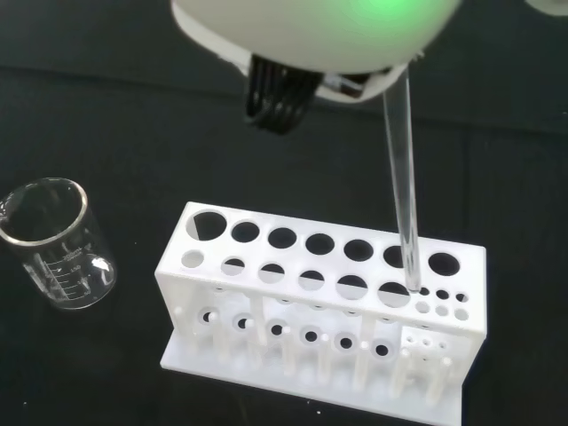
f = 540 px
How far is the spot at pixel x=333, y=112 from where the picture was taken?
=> Approximately 64.3 centimetres.
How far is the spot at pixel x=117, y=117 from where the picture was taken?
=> Approximately 64.3 centimetres.
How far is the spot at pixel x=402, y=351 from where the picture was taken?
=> Approximately 38.5 centimetres.
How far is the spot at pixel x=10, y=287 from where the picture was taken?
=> Approximately 49.0 centimetres.
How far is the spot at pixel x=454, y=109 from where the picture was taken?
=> Approximately 64.2 centimetres.
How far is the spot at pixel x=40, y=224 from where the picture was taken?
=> Approximately 45.6 centimetres.
